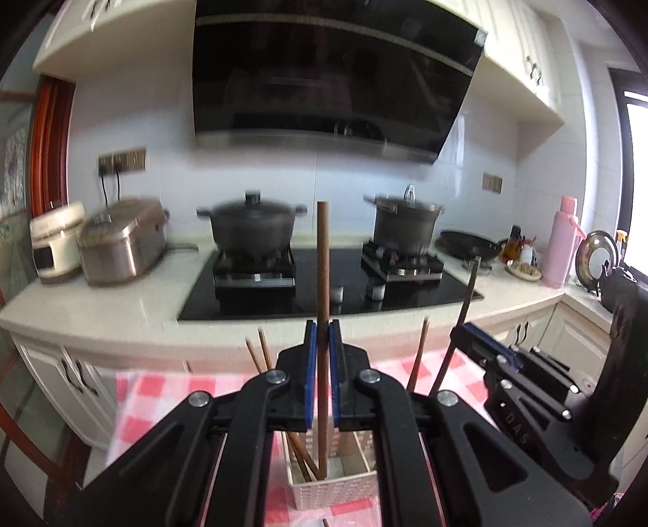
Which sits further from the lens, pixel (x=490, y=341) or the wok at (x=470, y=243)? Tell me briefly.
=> The wok at (x=470, y=243) is deeper.
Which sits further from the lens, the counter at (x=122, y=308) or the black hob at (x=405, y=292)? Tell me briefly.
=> The black hob is deeper.
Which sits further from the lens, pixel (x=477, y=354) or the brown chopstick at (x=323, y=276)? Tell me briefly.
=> Pixel (x=477, y=354) is deeper.
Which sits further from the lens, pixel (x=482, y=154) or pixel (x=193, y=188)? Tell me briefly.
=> Pixel (x=482, y=154) is deeper.
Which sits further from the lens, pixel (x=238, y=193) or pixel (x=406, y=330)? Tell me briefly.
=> Pixel (x=238, y=193) is deeper.
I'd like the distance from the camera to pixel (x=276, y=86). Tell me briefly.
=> Depth: 59.4 centimeters.
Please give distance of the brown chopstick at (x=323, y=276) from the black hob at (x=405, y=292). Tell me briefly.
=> I'd say 57.6 centimeters.
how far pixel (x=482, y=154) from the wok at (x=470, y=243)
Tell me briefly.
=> Approximately 54.3 centimeters.
